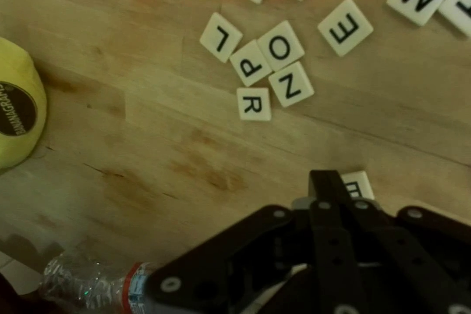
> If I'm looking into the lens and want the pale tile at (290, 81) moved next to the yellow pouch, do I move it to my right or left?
right
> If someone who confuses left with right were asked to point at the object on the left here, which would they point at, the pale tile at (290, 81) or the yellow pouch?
the pale tile
